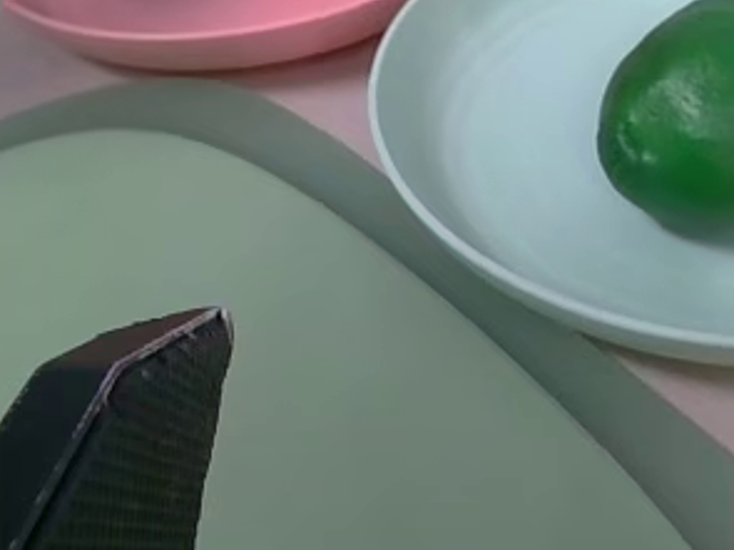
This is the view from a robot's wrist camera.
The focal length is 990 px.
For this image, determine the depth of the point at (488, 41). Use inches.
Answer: About 11.5 inches
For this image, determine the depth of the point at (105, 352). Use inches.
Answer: About 3.3 inches
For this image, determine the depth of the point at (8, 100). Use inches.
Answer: About 12.7 inches
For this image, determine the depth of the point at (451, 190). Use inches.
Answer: About 9.9 inches
